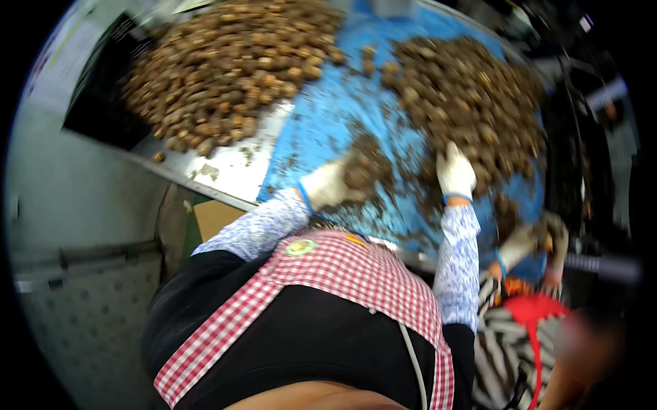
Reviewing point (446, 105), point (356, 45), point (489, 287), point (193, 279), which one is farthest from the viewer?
point (356, 45)

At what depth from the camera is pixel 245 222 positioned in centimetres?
35.3

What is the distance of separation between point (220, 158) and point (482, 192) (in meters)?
0.737

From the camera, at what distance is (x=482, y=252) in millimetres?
482

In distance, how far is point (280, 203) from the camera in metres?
0.376

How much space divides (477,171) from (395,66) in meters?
0.390

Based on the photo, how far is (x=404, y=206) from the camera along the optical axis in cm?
51.1

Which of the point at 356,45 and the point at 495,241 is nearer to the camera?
the point at 495,241

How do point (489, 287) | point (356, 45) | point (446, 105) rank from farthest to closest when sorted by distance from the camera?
1. point (356, 45)
2. point (446, 105)
3. point (489, 287)

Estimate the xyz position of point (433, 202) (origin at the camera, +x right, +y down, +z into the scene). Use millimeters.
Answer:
(288, -1, 509)

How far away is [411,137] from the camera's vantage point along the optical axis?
1.710 ft

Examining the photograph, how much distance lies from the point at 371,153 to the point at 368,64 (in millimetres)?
291

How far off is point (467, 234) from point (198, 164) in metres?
0.702

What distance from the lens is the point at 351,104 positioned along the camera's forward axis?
0.535 meters

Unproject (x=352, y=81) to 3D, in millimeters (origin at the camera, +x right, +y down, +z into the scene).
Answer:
(78, -359, 540)

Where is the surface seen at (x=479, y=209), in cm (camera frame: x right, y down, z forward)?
(44.8, 1.8, 49.5)

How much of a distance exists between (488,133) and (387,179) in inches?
12.70

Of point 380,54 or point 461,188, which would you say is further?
point 380,54

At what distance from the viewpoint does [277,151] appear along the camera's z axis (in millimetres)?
549

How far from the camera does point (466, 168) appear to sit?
0.362 metres

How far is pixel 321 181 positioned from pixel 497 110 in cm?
55.2

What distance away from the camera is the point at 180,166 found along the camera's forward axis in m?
0.568
